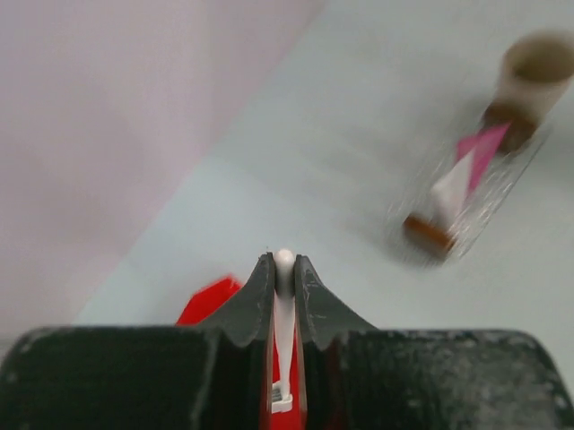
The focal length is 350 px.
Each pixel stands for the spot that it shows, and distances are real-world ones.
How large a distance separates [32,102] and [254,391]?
467 millimetres

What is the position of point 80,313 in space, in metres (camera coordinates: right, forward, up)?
(-0.369, 0.611, -0.168)

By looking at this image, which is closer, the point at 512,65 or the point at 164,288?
the point at 512,65

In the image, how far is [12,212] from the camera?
447 mm

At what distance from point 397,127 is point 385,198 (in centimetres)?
11.8

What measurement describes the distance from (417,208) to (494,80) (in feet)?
0.75

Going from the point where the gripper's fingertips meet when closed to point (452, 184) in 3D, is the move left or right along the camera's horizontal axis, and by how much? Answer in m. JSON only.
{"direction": "right", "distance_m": 0.167}

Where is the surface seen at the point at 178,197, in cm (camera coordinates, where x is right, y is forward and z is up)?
(-19.9, 62.7, 3.7)

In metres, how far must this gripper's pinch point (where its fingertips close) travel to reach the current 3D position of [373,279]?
0.35

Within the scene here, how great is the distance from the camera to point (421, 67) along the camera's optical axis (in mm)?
558

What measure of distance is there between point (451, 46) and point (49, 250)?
694 mm

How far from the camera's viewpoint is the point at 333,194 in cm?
53.7

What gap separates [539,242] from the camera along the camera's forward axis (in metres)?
0.43

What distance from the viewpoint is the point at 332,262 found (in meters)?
0.50

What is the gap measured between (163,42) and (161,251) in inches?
12.85

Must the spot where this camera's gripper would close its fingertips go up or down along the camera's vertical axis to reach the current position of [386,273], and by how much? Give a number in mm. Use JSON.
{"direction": "down", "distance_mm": 58}

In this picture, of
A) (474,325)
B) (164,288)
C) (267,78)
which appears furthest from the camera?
(267,78)

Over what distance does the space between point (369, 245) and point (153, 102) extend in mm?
373

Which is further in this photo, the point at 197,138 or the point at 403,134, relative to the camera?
the point at 197,138

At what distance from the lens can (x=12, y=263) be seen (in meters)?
0.48

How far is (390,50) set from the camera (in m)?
0.59

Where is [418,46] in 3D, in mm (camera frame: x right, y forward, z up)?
(211, 572, 283)

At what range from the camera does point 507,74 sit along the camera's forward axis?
1.314ft

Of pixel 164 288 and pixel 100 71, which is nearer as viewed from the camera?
pixel 100 71

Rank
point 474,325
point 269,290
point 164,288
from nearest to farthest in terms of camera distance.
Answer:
point 269,290, point 474,325, point 164,288

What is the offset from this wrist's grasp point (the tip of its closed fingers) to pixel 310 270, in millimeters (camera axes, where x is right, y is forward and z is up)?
(9, -24, -1)

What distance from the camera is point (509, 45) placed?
1.713ft
